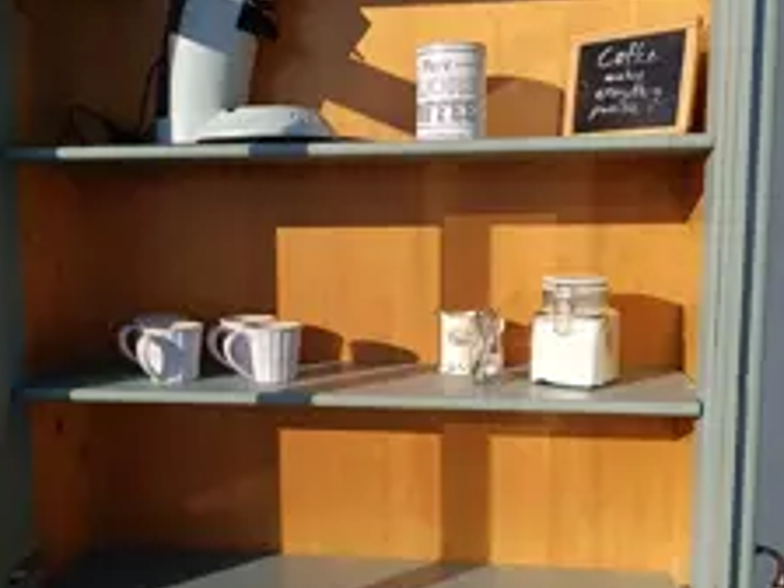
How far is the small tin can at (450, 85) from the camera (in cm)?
149.1
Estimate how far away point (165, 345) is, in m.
1.52
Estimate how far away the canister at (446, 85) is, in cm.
149.1
